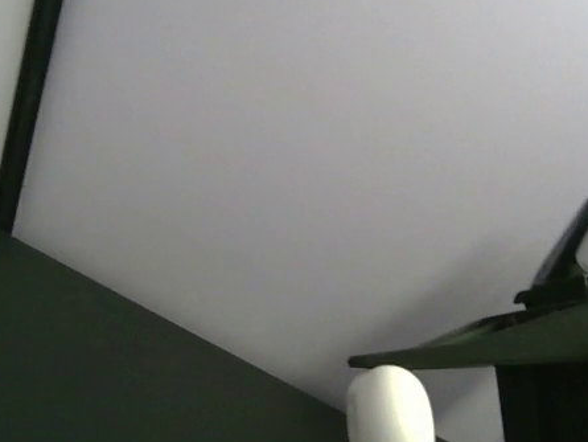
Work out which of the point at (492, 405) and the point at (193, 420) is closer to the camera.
point at (193, 420)

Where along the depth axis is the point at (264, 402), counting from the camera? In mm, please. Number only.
711

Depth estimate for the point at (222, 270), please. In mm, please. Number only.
808

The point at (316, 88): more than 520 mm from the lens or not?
Yes.

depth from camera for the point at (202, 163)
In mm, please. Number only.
794

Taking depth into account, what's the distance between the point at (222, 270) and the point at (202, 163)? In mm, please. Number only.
151

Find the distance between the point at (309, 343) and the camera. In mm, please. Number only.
785

